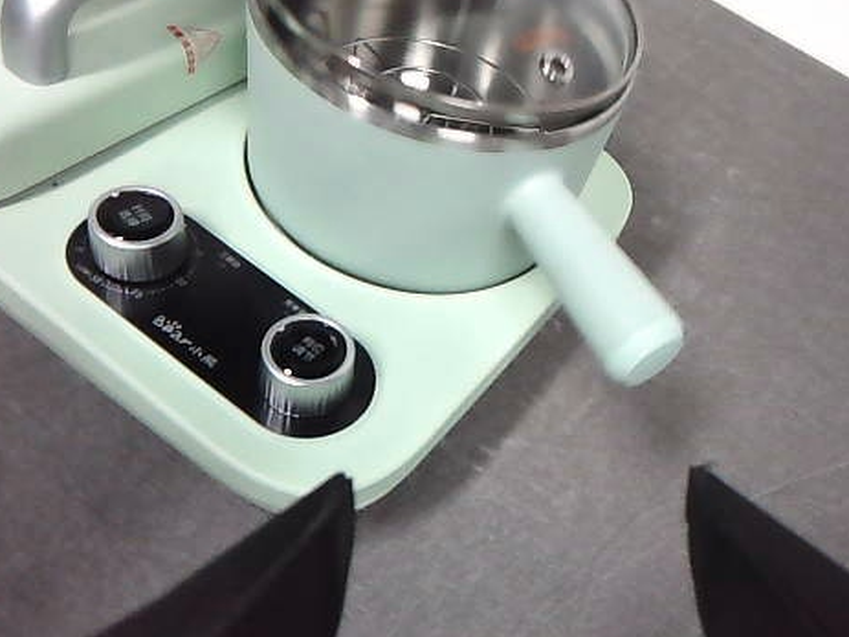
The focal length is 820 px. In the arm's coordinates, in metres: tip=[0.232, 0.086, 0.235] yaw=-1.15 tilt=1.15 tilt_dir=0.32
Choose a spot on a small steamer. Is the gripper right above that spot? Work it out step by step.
Small steamer: pixel (395, 175)
Spot straight below the gripper: below the image
Gap right in the image ≈ -0.029 m
Gap up in the image ≈ 0.176 m
Image right, in the arm's axes = (cos(yaw), sin(yaw)) = (cos(-1.15), sin(-1.15)) = (0.408, -0.913)
Image up, in the arm's axes = (-sin(yaw), cos(yaw)) = (0.913, 0.408)
Move = gap right × image right + gap up × image up = -0.029 × (0.408, -0.913) + 0.176 × (0.913, 0.408) = (0.149, 0.098) m
Target = tip + move = (0.232, 0.086) + (0.149, 0.098) = (0.381, 0.184) m
Distance to move = √(0.149² + 0.098²) = 0.178 m
Lined up (within 0.02 m)? 0.178 ≥ 0.02, so no
